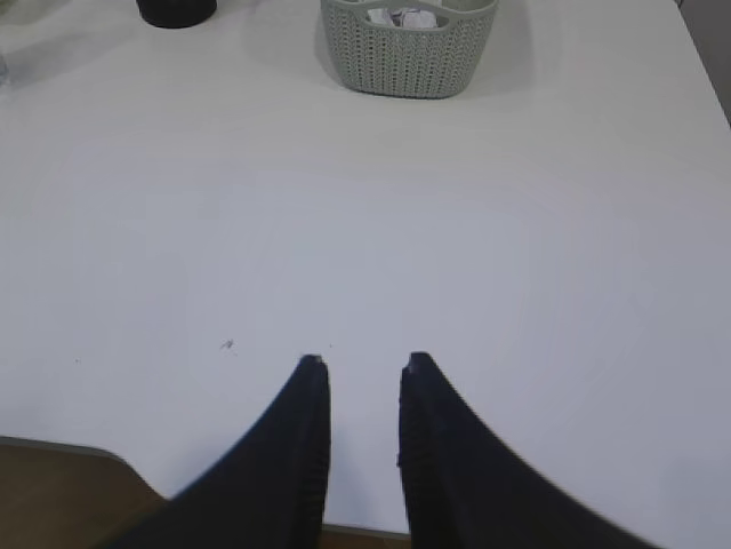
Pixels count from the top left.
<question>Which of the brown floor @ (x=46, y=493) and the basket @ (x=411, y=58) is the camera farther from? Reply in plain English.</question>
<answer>The basket is further.</answer>
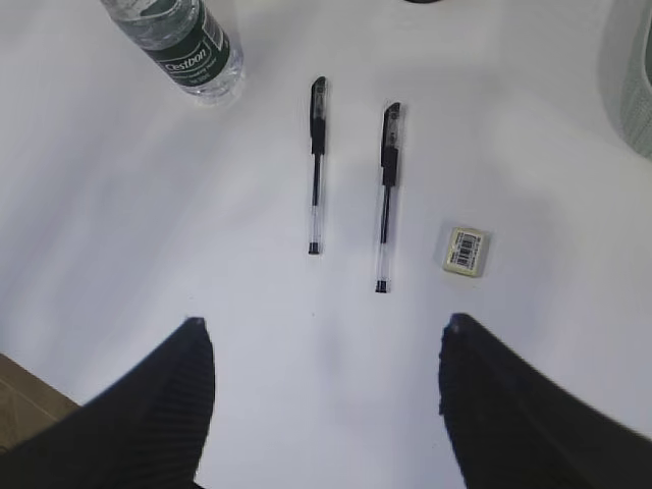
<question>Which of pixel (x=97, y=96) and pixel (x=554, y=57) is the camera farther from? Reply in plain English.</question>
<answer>Pixel (x=97, y=96) is further.</answer>
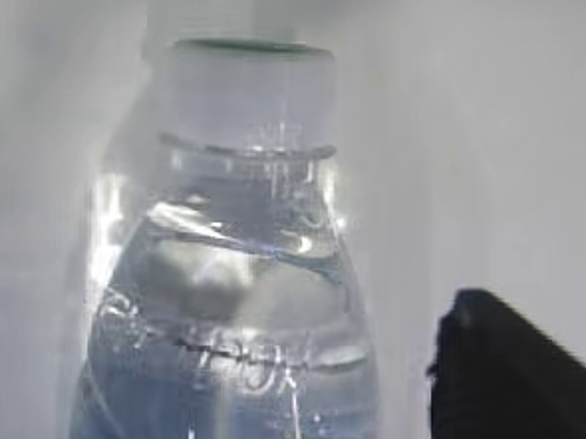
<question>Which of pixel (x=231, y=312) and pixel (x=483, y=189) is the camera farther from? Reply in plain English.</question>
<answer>Pixel (x=483, y=189) is further.</answer>
